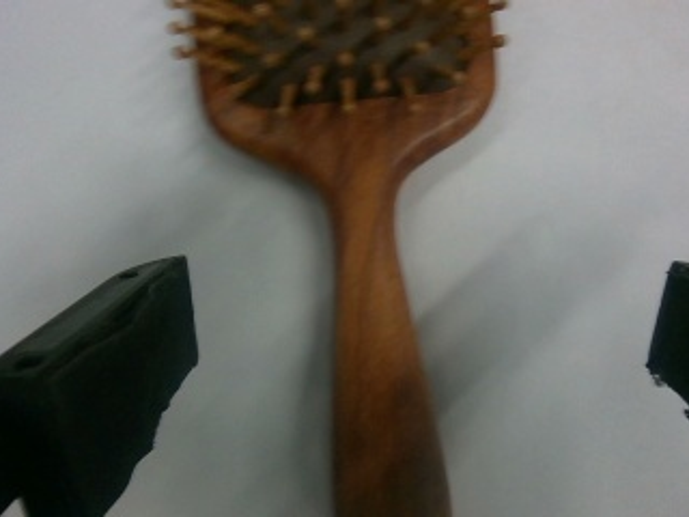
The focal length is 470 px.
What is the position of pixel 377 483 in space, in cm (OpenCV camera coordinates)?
(0.9, 5.7, 11.7)

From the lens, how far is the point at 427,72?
0.392 feet

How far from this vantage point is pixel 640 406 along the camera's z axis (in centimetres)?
13.4

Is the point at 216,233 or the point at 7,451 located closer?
the point at 7,451

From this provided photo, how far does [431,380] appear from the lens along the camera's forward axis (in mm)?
137

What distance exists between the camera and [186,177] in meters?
0.143

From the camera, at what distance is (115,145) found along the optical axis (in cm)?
14.4

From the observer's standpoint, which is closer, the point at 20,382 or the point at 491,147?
the point at 20,382

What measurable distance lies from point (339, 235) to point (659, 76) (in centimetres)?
11.5

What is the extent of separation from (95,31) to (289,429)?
133mm

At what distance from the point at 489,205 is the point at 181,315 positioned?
9.4cm

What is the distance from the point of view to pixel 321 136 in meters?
0.126

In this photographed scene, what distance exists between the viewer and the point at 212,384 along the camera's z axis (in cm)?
13.9

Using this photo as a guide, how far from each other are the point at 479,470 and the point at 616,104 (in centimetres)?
12.0

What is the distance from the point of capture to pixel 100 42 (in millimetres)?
147

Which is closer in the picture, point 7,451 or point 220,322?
point 7,451

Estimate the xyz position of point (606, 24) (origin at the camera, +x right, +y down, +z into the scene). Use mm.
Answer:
(83, -74, 142)

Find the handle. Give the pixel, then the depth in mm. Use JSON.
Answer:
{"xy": [380, 356], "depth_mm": 120}
